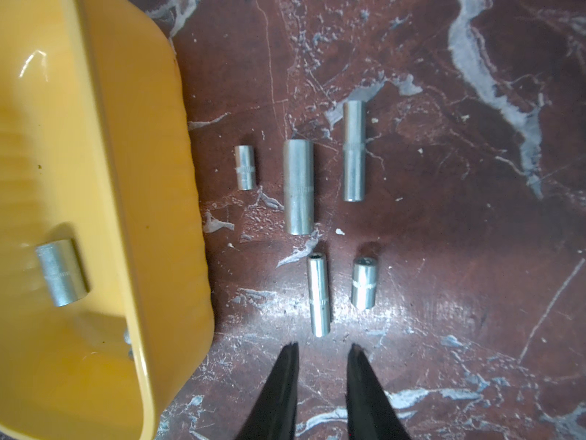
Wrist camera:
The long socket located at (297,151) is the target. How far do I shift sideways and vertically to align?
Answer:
left: 1.3cm; up: 5.8cm
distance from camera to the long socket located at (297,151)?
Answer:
around 13.0cm
